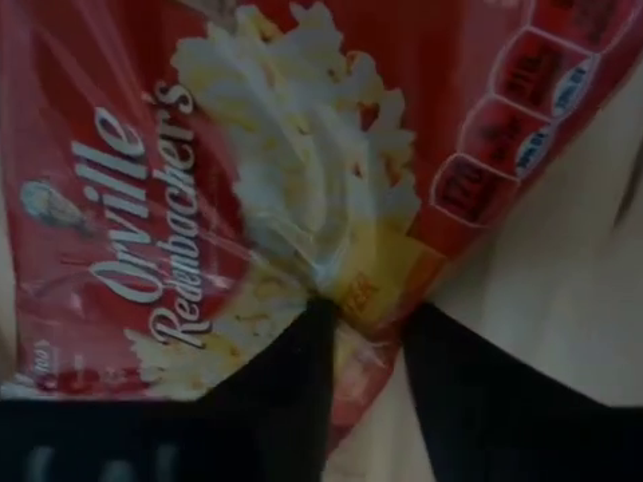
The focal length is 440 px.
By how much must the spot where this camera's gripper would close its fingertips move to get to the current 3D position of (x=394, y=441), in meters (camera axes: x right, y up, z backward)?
(0.007, -0.038, -0.016)

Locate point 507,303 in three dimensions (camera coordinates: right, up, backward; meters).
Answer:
(0.041, -0.014, -0.094)

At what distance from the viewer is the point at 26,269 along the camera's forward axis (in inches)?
4.52

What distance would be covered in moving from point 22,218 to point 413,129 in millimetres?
96

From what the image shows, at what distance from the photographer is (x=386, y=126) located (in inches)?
2.96

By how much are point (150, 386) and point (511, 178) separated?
110 mm

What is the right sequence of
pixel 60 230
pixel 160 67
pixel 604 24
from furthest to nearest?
pixel 60 230, pixel 160 67, pixel 604 24

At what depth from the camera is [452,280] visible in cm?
9.6

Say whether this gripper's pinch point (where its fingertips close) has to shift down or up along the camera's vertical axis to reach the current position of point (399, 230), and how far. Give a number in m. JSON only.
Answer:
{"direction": "up", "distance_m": 0.022}

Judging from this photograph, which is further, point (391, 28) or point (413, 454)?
point (413, 454)

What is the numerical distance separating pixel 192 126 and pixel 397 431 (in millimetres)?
98

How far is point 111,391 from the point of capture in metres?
0.131

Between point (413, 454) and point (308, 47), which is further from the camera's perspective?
point (413, 454)

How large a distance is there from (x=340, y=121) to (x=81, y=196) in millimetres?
64

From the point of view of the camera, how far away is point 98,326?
120mm

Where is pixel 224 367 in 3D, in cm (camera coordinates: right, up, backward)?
(-2.6, -3.4, -11.6)

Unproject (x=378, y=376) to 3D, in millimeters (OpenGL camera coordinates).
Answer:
(14, -33, -106)

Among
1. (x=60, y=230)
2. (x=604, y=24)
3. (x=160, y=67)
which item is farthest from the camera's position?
(x=60, y=230)

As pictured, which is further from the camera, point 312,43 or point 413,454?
point 413,454

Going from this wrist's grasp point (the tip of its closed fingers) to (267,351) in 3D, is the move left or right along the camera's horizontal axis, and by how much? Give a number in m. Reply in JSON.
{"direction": "left", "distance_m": 0.023}

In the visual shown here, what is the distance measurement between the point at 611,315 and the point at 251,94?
0.086m

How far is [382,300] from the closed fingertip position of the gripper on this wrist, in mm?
20

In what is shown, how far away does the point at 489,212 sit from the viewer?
0.078 meters

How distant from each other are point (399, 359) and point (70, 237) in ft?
0.284

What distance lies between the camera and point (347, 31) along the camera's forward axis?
7.1 cm

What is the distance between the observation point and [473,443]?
6.6 centimetres

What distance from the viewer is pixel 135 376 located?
12.6 cm
